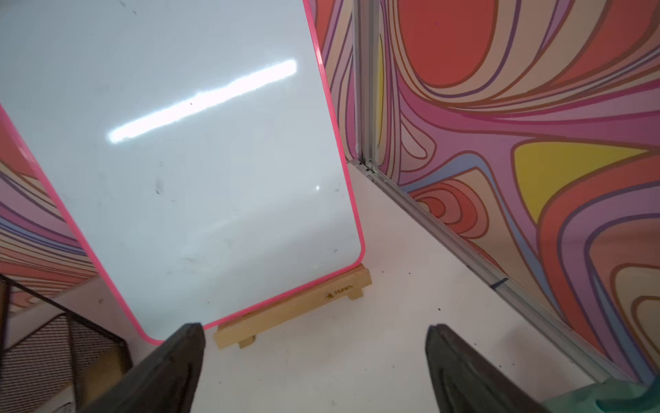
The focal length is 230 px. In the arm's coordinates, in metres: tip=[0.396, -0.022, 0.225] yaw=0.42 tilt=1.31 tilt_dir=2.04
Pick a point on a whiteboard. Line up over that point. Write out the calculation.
Whiteboard: pixel (179, 161)
Going straight down, the gripper lands: below the image
Gap right in the image ≈ -0.148 m
Gap up in the image ≈ 0.164 m
Image right, in the arm's axes = (cos(yaw), sin(yaw)) = (cos(0.42), sin(0.42)) = (0.913, 0.408)
Image up, in the arm's axes = (-sin(yaw), cos(yaw)) = (-0.408, 0.913)
Move = gap right × image right + gap up × image up = -0.148 × (0.913, 0.408) + 0.164 × (-0.408, 0.913) = (-0.202, 0.089) m
New position = tip + move = (0.396, -0.022) + (-0.202, 0.089) = (0.194, 0.067) m
Distance to move = √((-0.202)² + 0.089²) = 0.221 m
Already lined up (within 0.02 m)? 0.221 ≥ 0.02, so no
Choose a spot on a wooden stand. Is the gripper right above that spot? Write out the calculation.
Wooden stand: pixel (296, 307)
Going straight down, the gripper lands: below the image
Gap right in the image ≈ -0.058 m
Gap up in the image ≈ 0.098 m
Image right, in the arm's axes = (cos(yaw), sin(yaw)) = (cos(0.42), sin(0.42)) = (0.913, 0.408)
Image up, in the arm's axes = (-sin(yaw), cos(yaw)) = (-0.408, 0.913)
Move = gap right × image right + gap up × image up = -0.058 × (0.913, 0.408) + 0.098 × (-0.408, 0.913) = (-0.093, 0.066) m
New position = tip + move = (0.396, -0.022) + (-0.093, 0.066) = (0.303, 0.044) m
Distance to move = √((-0.093)² + 0.066²) = 0.114 m
Lined up (within 0.02 m)? 0.114 ≥ 0.02, so no
